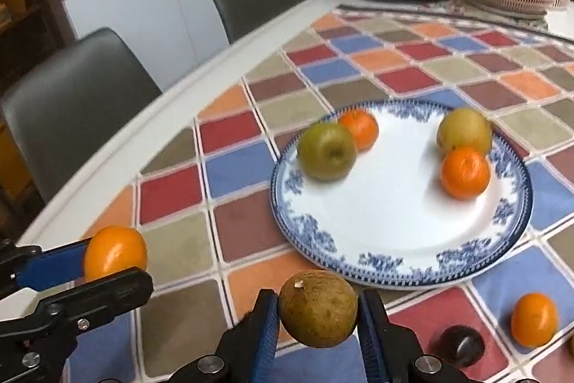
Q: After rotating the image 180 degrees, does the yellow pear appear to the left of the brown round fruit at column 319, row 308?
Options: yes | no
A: yes
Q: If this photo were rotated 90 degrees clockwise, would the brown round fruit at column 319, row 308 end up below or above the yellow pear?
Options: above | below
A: above
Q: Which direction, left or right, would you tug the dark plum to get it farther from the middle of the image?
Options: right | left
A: right
